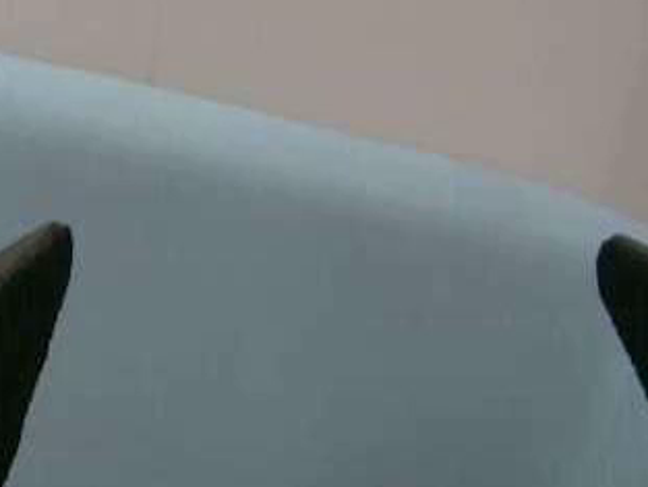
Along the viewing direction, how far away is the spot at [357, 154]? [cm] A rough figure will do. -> 67 cm.
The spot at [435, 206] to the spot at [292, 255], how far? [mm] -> 150 mm.
